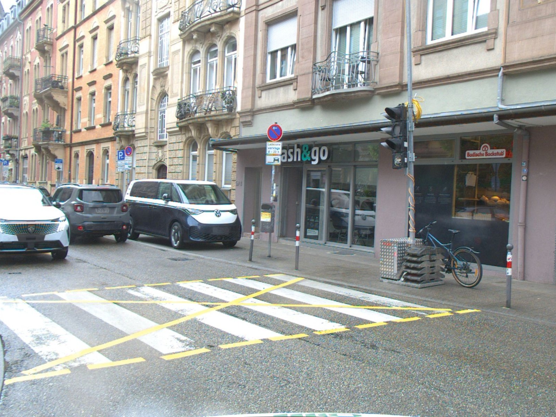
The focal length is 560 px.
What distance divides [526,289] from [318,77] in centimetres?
913

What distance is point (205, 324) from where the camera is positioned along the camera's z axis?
6967 mm

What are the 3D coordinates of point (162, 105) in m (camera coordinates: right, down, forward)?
(-5.51, -4.71, 26.89)

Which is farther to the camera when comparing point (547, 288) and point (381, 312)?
point (547, 288)

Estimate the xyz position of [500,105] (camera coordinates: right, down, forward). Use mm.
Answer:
(4672, -2058, 11671)

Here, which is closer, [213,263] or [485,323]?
[485,323]

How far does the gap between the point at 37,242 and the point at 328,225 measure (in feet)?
25.8

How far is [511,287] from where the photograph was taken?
403 inches

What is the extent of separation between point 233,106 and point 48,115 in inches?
1091

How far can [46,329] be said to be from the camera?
6611mm

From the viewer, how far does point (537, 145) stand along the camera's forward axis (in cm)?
1107

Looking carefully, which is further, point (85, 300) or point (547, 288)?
point (547, 288)

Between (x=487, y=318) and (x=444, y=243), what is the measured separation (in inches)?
124

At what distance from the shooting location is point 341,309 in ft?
26.4

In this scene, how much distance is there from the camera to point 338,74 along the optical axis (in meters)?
15.5

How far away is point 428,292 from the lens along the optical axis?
31.9ft

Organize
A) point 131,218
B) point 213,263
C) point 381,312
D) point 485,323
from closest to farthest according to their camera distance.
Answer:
point 485,323 < point 381,312 < point 213,263 < point 131,218

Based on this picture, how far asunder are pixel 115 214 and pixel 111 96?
17.5m

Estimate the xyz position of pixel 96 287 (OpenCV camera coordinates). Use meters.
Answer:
(-3.02, 1.26, 9.39)

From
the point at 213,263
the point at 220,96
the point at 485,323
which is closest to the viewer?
the point at 485,323

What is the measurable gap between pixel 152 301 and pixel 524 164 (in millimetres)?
7668

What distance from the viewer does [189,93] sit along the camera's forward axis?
2416 cm

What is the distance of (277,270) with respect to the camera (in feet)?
39.0
